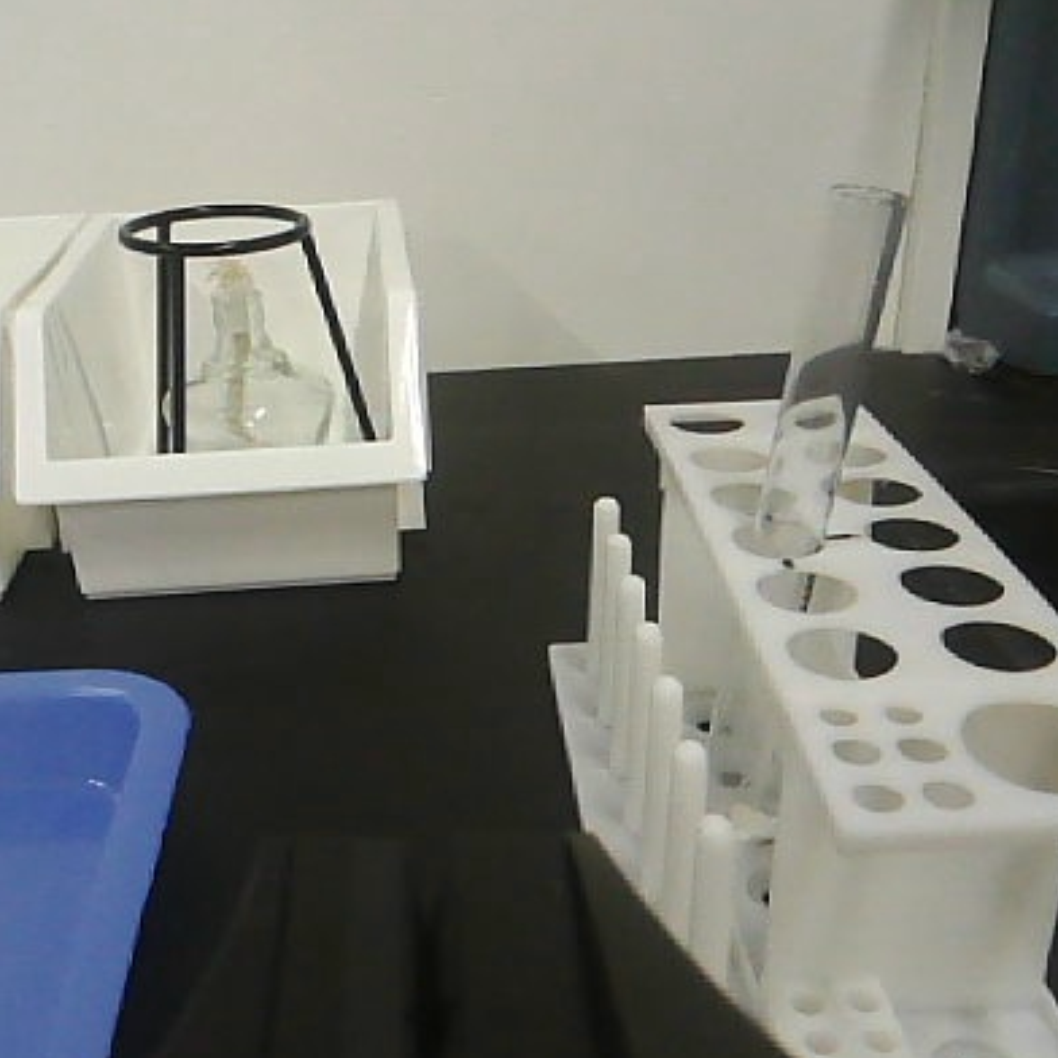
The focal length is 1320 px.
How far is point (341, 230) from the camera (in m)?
0.678
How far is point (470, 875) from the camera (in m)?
0.107
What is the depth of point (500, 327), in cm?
77.6
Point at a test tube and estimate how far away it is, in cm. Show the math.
Location: (862, 230)
Opposite edges: (792, 364), (866, 381)
Span in the image = √((866 − 792)² + (381 − 364)²) = 76 px
Real span ≈ 1.7 cm
Distance from the camera = focal length × real span / span in the image = 1320 × 1.7 / 76 = 29.5 cm
